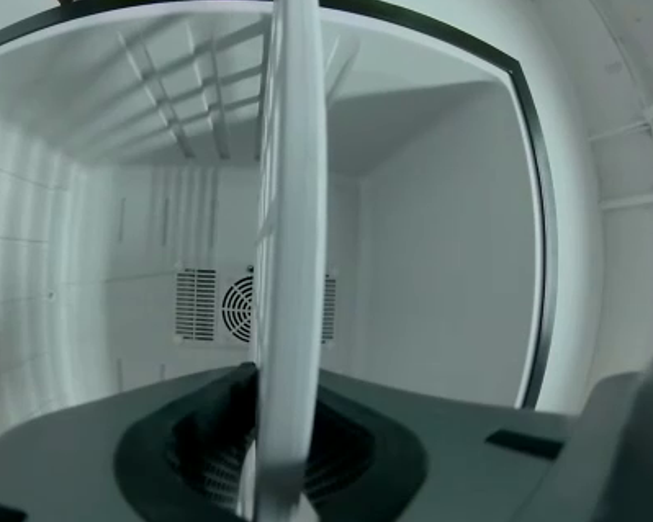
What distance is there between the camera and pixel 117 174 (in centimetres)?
22.3

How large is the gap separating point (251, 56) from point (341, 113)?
0.281ft

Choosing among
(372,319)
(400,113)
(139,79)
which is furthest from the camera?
(372,319)

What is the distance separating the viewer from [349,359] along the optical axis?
0.317 m

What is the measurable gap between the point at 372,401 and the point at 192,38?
0.184 m

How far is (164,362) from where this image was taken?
9.82 inches

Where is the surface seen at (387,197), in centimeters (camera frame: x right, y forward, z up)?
(6.8, 27.2, 6.9)

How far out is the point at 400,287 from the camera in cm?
25.4

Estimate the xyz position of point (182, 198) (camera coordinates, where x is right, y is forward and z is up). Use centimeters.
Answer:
(-16.7, 25.1, 7.4)

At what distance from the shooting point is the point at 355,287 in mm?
318

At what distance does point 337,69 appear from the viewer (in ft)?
0.427

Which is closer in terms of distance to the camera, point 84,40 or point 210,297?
point 84,40

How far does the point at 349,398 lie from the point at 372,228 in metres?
0.244

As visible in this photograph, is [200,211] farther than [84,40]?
Yes

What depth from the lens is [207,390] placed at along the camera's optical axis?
0.077 meters

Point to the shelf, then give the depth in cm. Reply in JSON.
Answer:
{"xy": [292, 229], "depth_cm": 6.2}

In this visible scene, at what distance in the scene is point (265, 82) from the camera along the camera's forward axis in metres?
0.134

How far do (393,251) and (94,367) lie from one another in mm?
397
